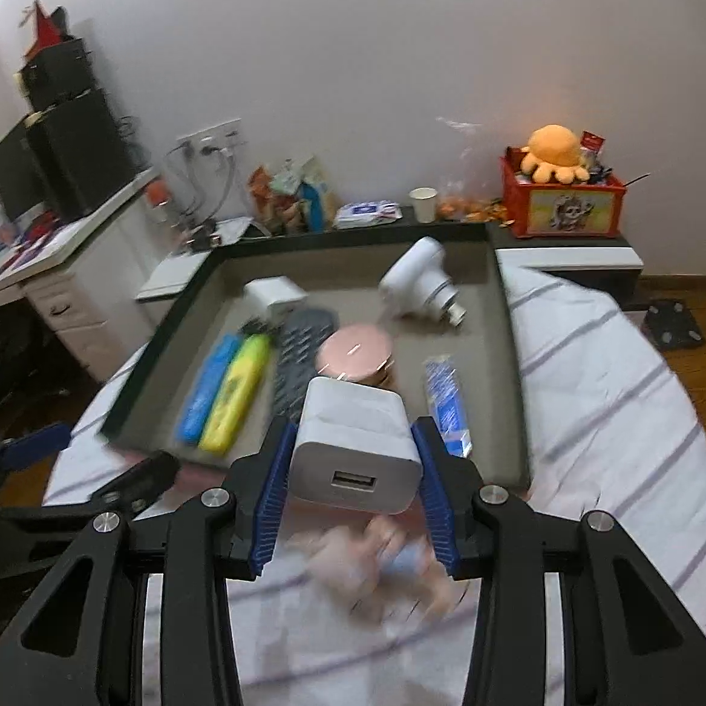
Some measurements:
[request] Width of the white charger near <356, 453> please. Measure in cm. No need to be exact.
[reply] 4 cm.
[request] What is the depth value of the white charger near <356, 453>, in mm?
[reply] 101 mm.
